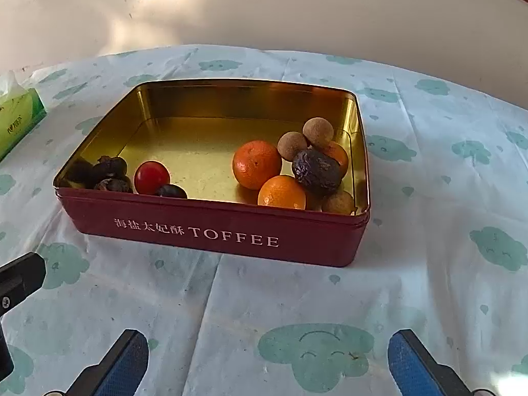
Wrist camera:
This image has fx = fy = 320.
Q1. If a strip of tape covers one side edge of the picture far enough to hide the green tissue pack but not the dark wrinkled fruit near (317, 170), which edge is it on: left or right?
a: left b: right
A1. a

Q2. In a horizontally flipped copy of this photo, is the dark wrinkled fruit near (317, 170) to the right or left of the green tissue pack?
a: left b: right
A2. a

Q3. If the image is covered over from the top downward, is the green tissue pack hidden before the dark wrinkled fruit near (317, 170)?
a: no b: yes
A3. b

